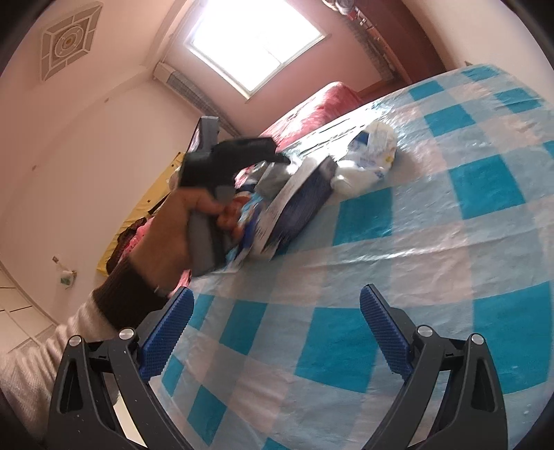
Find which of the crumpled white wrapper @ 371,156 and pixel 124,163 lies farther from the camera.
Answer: pixel 124,163
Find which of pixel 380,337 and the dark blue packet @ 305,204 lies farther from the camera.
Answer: the dark blue packet @ 305,204
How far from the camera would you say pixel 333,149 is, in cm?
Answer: around 29.7cm
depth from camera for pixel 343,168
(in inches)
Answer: around 8.2in
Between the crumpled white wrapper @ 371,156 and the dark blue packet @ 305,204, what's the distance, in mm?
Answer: around 86mm
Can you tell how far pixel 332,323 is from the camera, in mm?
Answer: around 136mm
